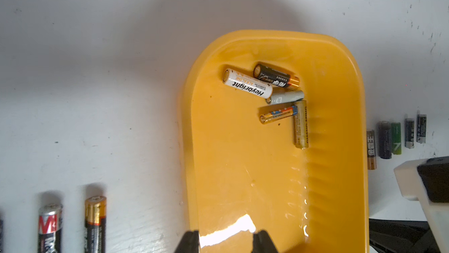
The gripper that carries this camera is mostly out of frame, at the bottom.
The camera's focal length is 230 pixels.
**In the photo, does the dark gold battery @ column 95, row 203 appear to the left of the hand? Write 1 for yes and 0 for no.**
1

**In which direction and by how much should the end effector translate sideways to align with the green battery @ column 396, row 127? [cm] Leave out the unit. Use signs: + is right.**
24.3

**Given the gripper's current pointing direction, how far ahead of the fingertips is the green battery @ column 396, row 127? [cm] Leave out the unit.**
21.7

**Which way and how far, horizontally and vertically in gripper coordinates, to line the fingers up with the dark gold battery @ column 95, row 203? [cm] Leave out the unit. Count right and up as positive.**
[-9.4, -3.8]

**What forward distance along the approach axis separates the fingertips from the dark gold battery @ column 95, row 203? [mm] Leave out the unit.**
54

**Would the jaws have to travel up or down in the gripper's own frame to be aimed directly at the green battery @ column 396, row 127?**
down

